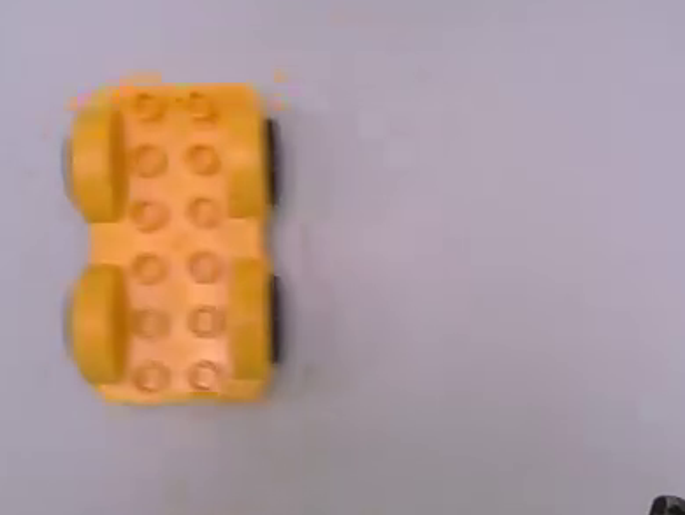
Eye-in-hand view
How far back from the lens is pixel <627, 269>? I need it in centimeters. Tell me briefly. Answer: The camera sees pixel <627, 269> at a depth of 22.5 centimetres.
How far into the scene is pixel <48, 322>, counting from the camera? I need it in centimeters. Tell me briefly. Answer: The camera sees pixel <48, 322> at a depth of 21.4 centimetres.
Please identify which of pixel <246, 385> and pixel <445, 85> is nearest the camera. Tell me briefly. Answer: For pixel <246, 385> versus pixel <445, 85>, closer to the camera is pixel <246, 385>.
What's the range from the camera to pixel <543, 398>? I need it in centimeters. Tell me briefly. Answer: Measured from the camera, pixel <543, 398> is 22.0 centimetres away.
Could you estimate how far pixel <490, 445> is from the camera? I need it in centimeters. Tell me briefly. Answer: From the viewpoint of this photo, pixel <490, 445> is 21.8 centimetres away.
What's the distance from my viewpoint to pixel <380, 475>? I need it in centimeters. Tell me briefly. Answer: From where the picture was taken, pixel <380, 475> is about 21.5 centimetres away.
